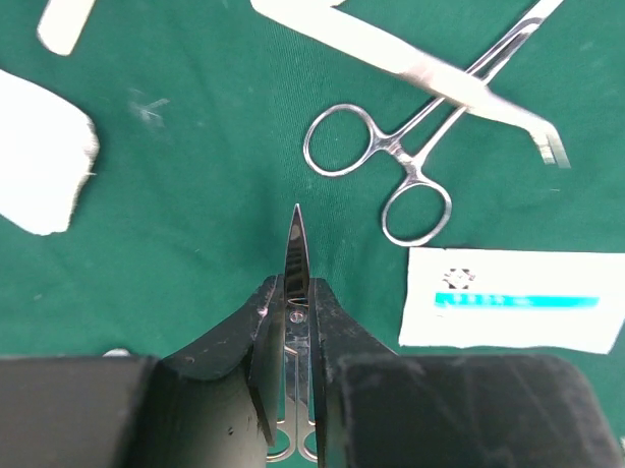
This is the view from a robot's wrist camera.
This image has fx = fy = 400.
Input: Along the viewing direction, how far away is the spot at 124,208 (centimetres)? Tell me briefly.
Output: 16.7 centimeters or so.
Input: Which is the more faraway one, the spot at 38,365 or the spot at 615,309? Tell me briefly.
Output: The spot at 615,309, I'd say.
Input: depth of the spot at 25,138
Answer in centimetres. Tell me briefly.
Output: 15.4 centimeters.
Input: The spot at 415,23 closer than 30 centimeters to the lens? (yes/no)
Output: yes
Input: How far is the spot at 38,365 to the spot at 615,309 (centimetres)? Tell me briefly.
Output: Approximately 20.7 centimeters.
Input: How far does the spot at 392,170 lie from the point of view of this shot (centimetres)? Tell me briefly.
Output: Somewhere near 15.5 centimeters.
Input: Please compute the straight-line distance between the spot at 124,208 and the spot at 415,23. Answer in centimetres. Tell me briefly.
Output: It's about 13.3 centimeters.
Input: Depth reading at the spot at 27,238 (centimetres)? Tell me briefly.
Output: It's 17.5 centimeters away.
